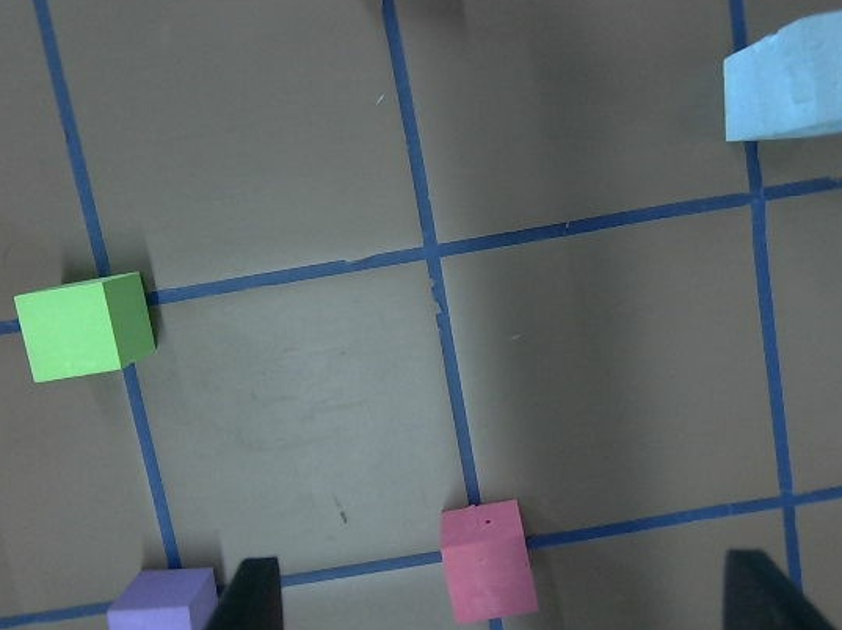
Q: What's the left-right, up-down, front-back correction to get the jaws on the block at (x=83, y=328)?
A: 0.244 m to the left / 0.010 m up / 0.306 m forward
